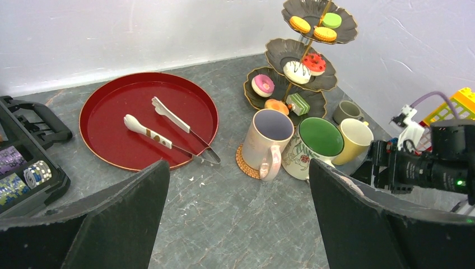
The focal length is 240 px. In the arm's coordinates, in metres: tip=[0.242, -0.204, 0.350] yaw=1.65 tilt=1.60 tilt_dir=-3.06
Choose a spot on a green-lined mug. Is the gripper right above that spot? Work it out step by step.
Green-lined mug: at (320, 136)
Spot straight below the gripper: below the picture
Error right in the picture ~ 0.226 m
Error up in the picture ~ 0.253 m
Picture right, in the arm's axes = (cos(yaw), sin(yaw)) = (cos(1.65), sin(1.65)) = (-0.079, 0.997)
Picture up, in the arm's axes = (-sin(yaw), cos(yaw)) = (-0.997, -0.079)
Move = error right * picture right + error up * picture up = 0.226 * (-0.079, 0.997) + 0.253 * (-0.997, -0.079) = (-0.270, 0.205) m
New position = tip + move = (0.242, -0.204) + (-0.270, 0.205) = (-0.028, 0.001) m
Length of the move = sqrt((-0.270)**2 + 0.205**2) = 0.339 m
Lined up (within 0.02 m)? 0.339 >= 0.02, so no
